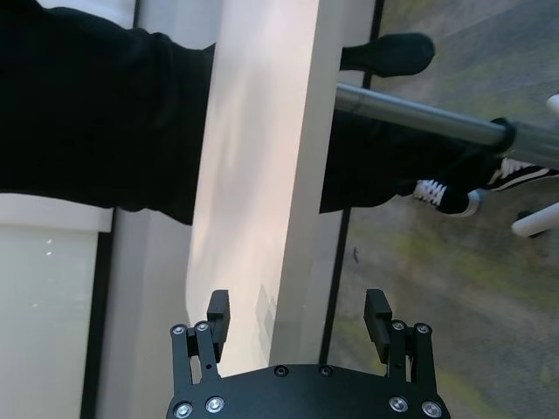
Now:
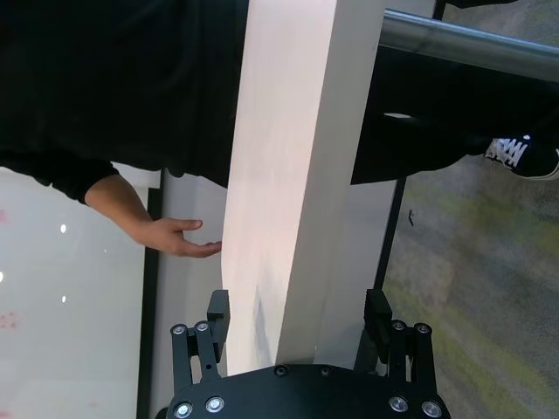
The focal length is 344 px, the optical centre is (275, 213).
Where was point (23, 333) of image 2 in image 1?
out of view
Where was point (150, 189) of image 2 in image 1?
[100, 234]
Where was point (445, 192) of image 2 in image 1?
[384, 230]
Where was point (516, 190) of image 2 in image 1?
[441, 226]
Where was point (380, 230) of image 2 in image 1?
[328, 268]
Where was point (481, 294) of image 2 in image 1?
[421, 322]
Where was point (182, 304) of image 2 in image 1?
[131, 354]
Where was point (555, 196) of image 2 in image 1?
[471, 230]
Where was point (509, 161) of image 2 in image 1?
[433, 201]
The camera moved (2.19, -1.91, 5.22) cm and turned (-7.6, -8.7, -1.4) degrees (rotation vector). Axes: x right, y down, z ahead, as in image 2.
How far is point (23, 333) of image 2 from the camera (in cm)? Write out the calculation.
Match in image 1: out of view, so can't triangulate
Depth by eye ≈ 138.1 cm
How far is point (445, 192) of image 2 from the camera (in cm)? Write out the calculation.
Match in image 1: (384, 230)
Lens distortion: small
Corrected for the turn = (384, 230) rotated by (7.6, 8.7, 1.4) degrees = (445, 187)
Parallax in y = 187 − 192 = -5 px, too small to triangulate
Depth by eye ≈ 124.6 cm
